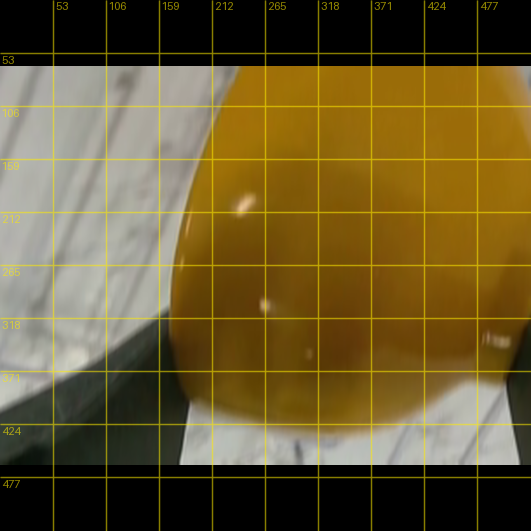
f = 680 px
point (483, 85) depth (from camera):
12.1 centimetres.
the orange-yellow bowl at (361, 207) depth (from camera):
11.2 centimetres.
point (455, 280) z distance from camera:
11.7 centimetres.
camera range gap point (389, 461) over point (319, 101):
21.8 centimetres.
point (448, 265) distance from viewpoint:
11.6 centimetres.
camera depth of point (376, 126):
11.3 centimetres.
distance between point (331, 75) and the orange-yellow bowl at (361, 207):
2.3 centimetres.
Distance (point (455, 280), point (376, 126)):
3.0 centimetres.
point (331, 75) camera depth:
11.4 centimetres.
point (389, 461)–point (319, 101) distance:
25.5 centimetres.
